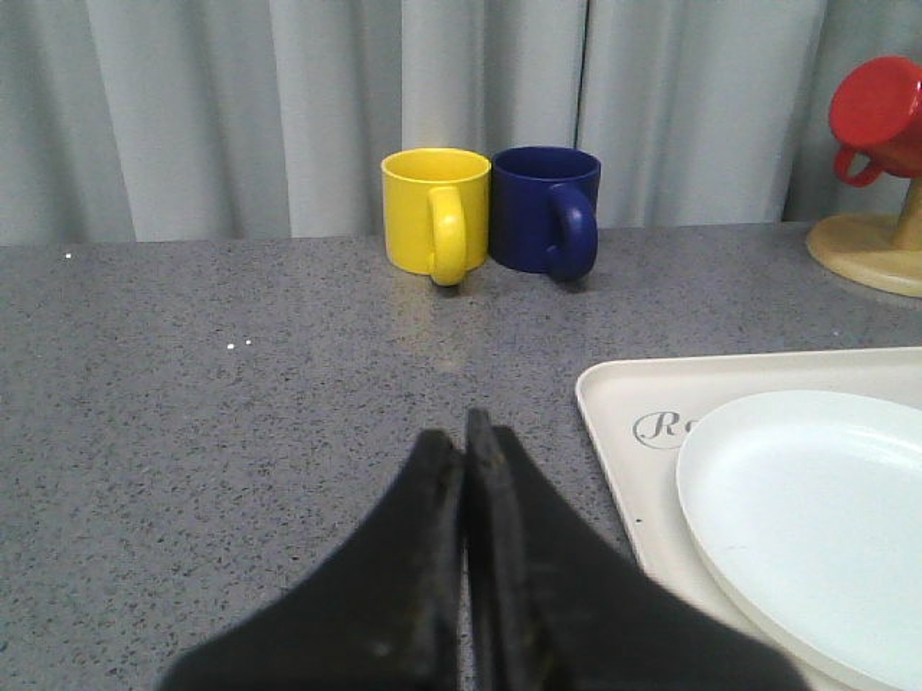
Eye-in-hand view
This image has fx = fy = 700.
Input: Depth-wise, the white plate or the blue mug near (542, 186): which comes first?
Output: the white plate
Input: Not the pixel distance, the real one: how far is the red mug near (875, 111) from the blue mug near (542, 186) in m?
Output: approximately 0.233 metres
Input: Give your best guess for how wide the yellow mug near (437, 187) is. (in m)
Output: approximately 0.083 metres
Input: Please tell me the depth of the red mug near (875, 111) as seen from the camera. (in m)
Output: approximately 0.493 metres
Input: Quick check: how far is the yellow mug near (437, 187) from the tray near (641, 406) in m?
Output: approximately 0.225 metres
